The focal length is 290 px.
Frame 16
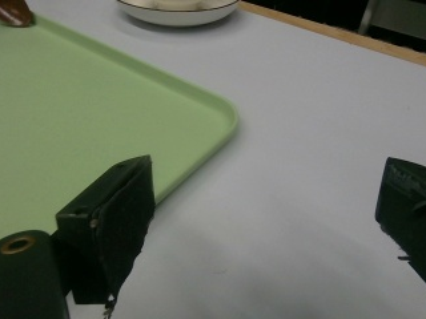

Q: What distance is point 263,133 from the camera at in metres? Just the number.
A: 0.239
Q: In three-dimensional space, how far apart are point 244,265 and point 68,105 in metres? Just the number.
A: 0.203
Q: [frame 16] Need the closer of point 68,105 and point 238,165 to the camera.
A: point 238,165
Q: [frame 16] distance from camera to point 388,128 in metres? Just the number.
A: 0.246
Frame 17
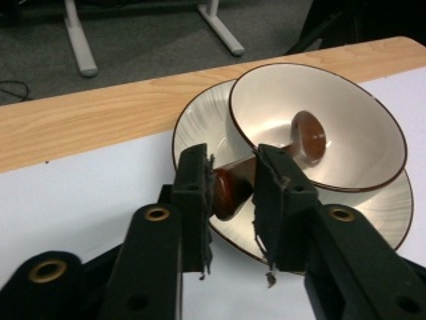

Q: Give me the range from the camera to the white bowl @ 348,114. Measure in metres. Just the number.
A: 0.216
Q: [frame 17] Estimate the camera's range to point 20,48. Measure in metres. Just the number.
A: 1.279
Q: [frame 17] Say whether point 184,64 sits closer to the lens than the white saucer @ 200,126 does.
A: No.
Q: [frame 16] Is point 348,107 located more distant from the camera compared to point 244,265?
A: Yes.
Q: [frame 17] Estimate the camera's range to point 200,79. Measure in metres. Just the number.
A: 0.342
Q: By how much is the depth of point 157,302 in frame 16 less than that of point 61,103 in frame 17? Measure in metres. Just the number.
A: 0.135
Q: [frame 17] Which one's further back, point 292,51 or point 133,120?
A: point 292,51
